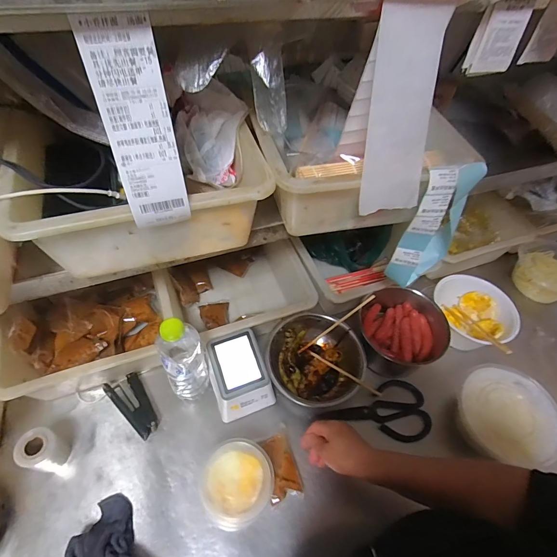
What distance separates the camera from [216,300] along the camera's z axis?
77.6cm

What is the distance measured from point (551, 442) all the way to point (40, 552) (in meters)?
0.793

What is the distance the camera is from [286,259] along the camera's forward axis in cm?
72.2

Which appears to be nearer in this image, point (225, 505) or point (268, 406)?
point (225, 505)

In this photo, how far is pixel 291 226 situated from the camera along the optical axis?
47.7 centimetres

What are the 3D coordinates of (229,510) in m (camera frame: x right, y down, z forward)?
(-0.070, 0.331, 0.487)

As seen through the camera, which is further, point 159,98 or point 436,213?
point 436,213

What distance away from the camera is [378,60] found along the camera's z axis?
0.323 m

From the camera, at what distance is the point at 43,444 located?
520 mm

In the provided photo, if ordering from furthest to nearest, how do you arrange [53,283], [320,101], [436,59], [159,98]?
[320,101]
[53,283]
[436,59]
[159,98]

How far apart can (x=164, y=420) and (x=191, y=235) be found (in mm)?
369

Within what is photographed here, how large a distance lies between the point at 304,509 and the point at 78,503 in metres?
0.346

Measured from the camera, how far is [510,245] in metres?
0.819

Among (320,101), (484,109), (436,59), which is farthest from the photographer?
(484,109)

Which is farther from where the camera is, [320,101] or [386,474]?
[320,101]

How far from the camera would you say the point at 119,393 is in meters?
0.607

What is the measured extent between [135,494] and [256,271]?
48.2cm

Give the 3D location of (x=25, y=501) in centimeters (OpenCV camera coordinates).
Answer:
(-39.0, 34.4, 52.7)

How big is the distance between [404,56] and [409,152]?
9.5 centimetres

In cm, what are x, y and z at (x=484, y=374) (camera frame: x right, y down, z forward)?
(37.8, 17.5, 62.7)

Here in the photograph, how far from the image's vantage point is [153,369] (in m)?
0.642

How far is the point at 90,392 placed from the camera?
62.8 centimetres

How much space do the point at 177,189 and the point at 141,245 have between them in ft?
0.353
